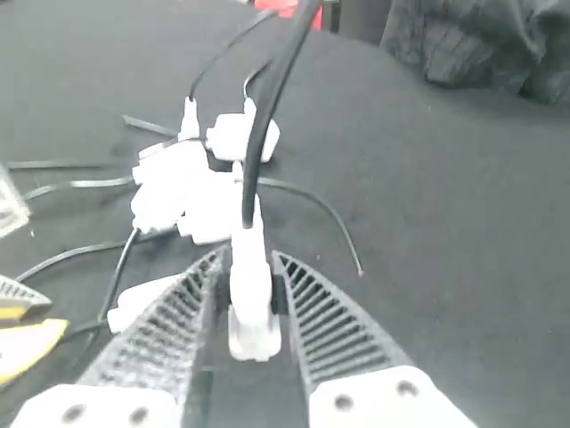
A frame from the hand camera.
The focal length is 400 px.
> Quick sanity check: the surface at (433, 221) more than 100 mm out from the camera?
yes
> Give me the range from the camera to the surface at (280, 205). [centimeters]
about 30.5 cm
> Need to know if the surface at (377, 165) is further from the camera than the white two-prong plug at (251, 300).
yes
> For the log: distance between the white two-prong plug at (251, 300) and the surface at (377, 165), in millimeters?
about 241 mm
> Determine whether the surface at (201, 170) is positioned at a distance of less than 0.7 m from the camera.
yes
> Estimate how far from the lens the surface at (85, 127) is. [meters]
about 0.371 m
